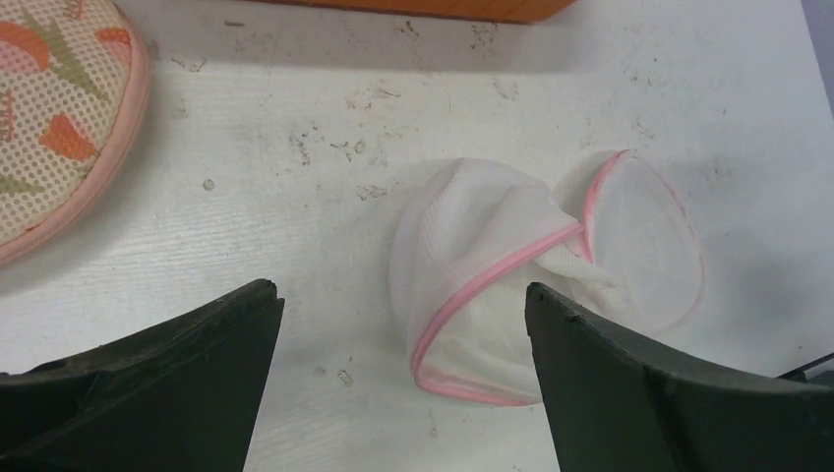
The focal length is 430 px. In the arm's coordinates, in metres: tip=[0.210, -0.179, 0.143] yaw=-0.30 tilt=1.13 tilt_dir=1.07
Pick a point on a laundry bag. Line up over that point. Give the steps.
Laundry bag: at (488, 238)
Going straight down, the gripper lands at: (325, 306)
Gap right in the picture ≈ 0.048 m
Gap up in the picture ≈ 0.025 m
Picture right, in the arm's axes = (cos(yaw), sin(yaw)) = (cos(-0.30), sin(-0.30)) = (0.955, -0.296)
Picture up, in the arm's axes = (-sin(yaw), cos(yaw)) = (0.296, 0.955)
Move = gap right × picture right + gap up × picture up = 0.048 × (0.955, -0.296) + 0.025 × (0.296, 0.955) = (0.053, 0.010) m
New position = tip + move = (0.210, -0.179) + (0.053, 0.010) = (0.263, -0.169) m
Length of the move = √(0.053² + 0.010²) = 0.054 m
Lined up before the move (within 0.02 m)? 0.054 ≥ 0.02, so no
